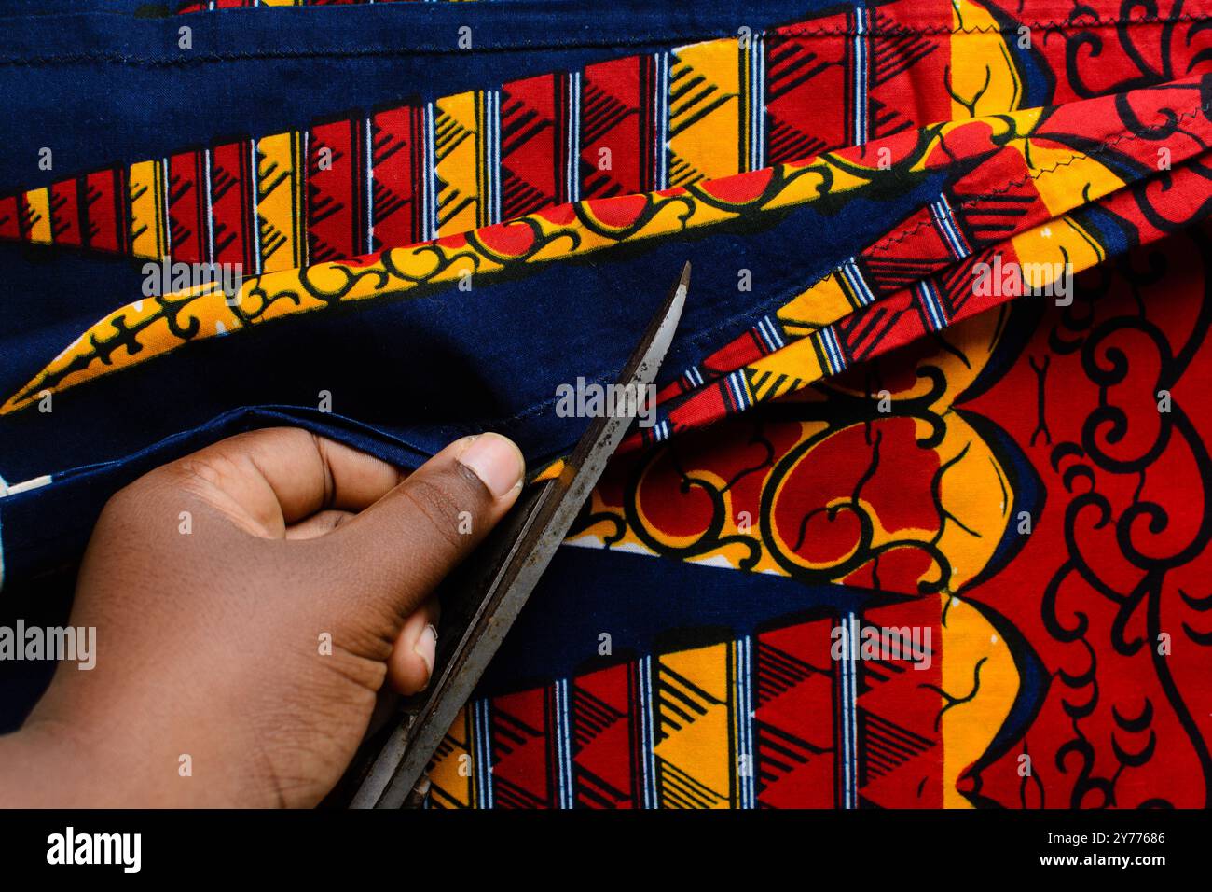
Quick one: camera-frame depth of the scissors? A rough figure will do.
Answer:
approx. 28 centimetres
